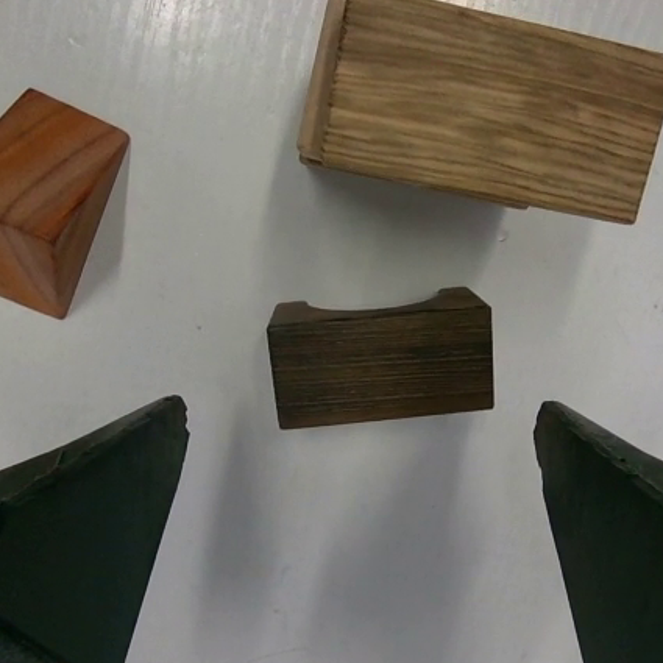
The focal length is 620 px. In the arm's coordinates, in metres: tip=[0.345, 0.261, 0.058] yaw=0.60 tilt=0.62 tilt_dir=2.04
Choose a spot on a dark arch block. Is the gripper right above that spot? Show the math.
Dark arch block: at (381, 356)
Where the gripper would land: (356, 389)
Gap right in the image: about 0.006 m
Gap up in the image: about 0.009 m
Image right, in the arm's axes = (cos(yaw), sin(yaw)) = (cos(0.60), sin(0.60)) = (0.825, 0.565)
Image up, in the arm's axes = (-sin(yaw), cos(yaw)) = (-0.565, 0.825)
Move = gap right * image right + gap up * image up = 0.006 * (0.825, 0.565) + 0.009 * (-0.565, 0.825) = (0.000, 0.011) m
New position = tip + move = (0.345, 0.261) + (0.000, 0.011) = (0.345, 0.272) m
Distance to move = sqrt(0.000^2 + 0.011^2) = 0.011 m
Lined up (within 0.02 m)? 0.011 < 0.02, so yes
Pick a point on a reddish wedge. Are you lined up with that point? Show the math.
Reddish wedge: at (31, 200)
Where the gripper would land: (356, 389)
Gap right in the image: about -0.081 m
Gap up in the image: about 0.050 m
Image right, in the arm's axes = (cos(yaw), sin(yaw)) = (cos(0.60), sin(0.60)) = (0.825, 0.565)
Image up, in the arm's axes = (-sin(yaw), cos(yaw)) = (-0.565, 0.825)
Move = gap right * image right + gap up * image up = -0.081 * (0.825, 0.565) + 0.050 * (-0.565, 0.825) = (-0.095, -0.005) m
New position = tip + move = (0.345, 0.261) + (-0.095, -0.005) = (0.250, 0.256) m
Distance to move = sqrt((-0.095)^2 + (-0.005)^2) = 0.095 m
Lined up (within 0.02 m)? 0.095 >= 0.02, so no
